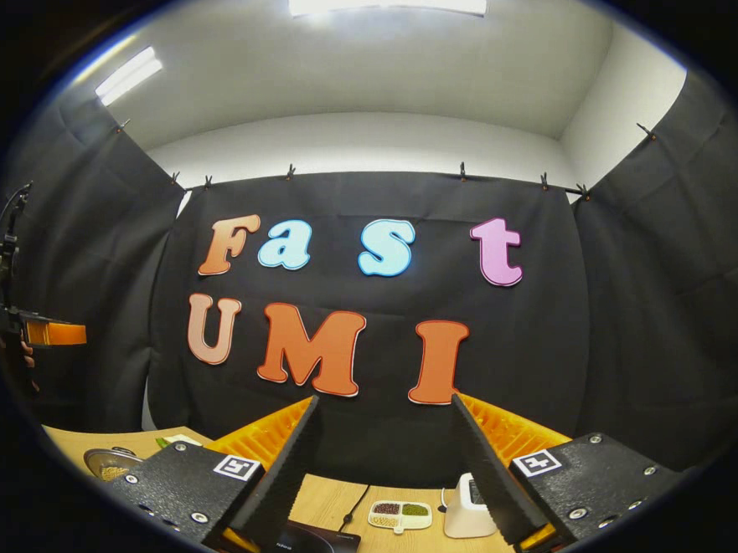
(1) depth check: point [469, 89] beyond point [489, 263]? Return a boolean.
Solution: True
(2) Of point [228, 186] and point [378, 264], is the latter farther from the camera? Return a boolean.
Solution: False
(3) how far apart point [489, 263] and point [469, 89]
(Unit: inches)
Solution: About 73.0 in
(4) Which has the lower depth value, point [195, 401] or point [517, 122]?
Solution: Point [195, 401]
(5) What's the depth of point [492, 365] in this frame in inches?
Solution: About 27.8 in
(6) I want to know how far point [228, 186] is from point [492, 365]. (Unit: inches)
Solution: About 56.0 in
